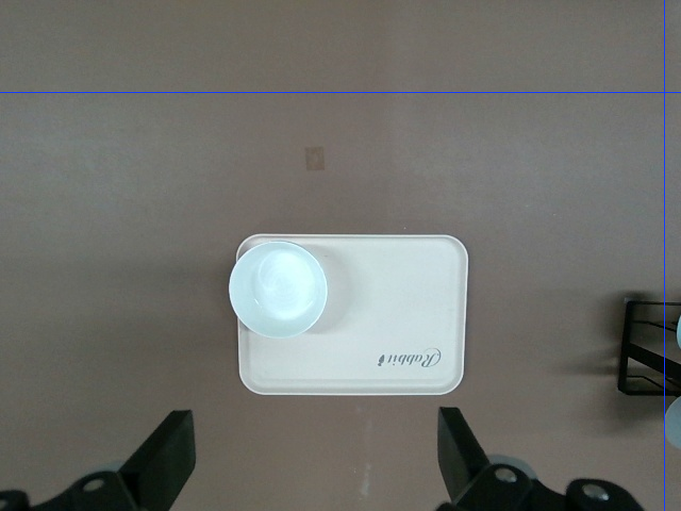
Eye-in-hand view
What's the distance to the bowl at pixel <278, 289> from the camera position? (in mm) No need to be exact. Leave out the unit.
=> 541
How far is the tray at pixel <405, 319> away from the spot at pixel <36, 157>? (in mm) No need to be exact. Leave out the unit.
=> 533
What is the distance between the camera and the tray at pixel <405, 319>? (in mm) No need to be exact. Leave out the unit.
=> 561
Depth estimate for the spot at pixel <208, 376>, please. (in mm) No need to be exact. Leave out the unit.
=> 571
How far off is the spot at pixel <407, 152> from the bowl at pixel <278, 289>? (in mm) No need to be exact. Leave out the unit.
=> 246
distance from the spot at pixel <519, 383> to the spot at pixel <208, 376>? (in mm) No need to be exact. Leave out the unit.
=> 435
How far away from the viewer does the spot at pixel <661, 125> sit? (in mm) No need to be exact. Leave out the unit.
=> 533
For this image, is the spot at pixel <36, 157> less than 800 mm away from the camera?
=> yep
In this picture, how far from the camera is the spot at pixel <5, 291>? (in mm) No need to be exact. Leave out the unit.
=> 557
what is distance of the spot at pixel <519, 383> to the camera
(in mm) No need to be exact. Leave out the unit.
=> 573
